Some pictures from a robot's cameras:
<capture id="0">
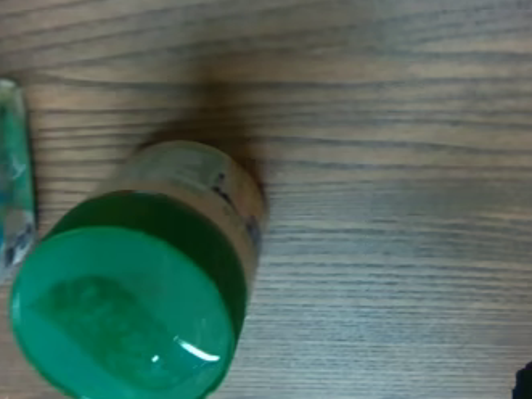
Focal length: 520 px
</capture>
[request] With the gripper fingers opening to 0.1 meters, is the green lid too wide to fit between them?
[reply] no
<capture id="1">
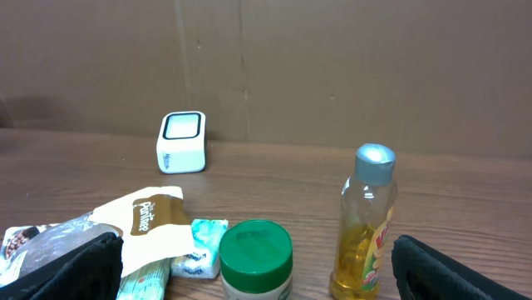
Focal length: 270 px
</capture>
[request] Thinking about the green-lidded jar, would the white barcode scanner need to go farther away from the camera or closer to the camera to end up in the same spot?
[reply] closer
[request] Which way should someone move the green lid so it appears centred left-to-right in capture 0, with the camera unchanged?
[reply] right
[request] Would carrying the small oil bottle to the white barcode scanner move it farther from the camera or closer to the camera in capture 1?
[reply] farther
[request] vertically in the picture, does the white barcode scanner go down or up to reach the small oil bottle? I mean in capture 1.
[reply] down
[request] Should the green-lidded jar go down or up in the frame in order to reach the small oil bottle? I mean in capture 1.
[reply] up
